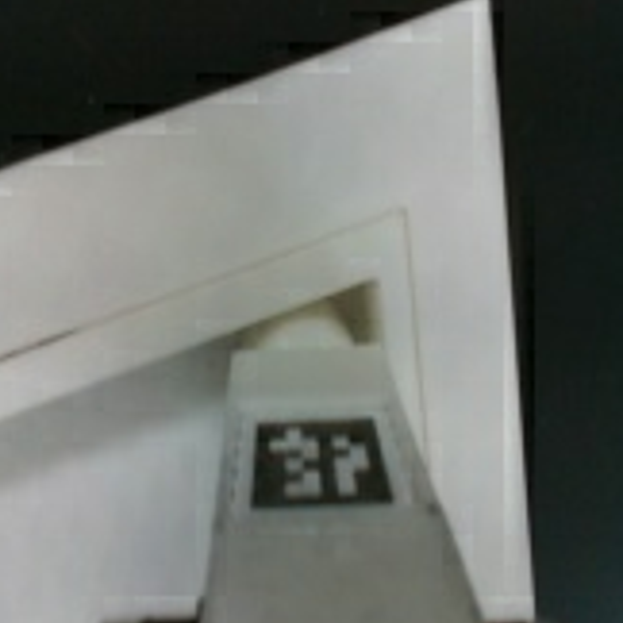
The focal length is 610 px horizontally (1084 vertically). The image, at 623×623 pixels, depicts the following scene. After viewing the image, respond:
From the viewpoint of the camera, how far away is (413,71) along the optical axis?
0.127 meters

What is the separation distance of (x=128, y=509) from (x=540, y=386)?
0.369 feet

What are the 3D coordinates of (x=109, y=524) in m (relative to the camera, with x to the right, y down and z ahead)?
(-0.054, 0.032, 0.160)

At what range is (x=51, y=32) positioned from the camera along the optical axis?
0.147 meters

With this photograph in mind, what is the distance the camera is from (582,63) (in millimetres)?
158

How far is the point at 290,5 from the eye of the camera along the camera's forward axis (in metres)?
0.151

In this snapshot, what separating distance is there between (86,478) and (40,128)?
0.051 metres

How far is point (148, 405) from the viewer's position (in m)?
0.157

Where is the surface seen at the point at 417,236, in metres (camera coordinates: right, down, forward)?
(0.023, -0.009, 0.130)

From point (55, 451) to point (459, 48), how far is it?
0.372 ft

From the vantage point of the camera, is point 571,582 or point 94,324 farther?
point 571,582

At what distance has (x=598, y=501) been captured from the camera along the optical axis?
0.172 meters

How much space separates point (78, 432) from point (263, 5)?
3.05 inches

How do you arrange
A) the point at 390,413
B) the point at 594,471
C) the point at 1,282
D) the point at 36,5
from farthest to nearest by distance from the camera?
the point at 594,471
the point at 36,5
the point at 1,282
the point at 390,413

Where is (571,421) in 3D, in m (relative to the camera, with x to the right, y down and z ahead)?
(0.071, 0.017, 0.169)

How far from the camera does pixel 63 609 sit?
0.529 feet

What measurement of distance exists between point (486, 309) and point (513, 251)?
34 millimetres

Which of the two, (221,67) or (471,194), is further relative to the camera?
(221,67)

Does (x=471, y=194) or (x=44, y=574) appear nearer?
(x=471, y=194)

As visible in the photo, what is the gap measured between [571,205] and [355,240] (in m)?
0.067

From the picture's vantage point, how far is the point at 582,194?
0.162 metres

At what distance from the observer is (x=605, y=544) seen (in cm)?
17.4

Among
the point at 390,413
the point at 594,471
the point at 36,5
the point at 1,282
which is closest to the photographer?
the point at 390,413
